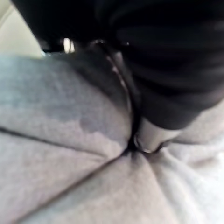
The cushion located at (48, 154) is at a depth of 2.3 inches.
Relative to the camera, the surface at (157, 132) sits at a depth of 3.0 inches.
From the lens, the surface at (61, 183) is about 2.4 inches away.
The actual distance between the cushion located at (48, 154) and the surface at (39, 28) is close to 2.4 inches.
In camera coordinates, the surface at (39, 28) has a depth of 2.7 inches.
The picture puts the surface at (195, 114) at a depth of 2.5 inches.
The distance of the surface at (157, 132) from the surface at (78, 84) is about 1.9 inches.
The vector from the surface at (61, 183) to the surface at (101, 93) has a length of 1.8 inches.
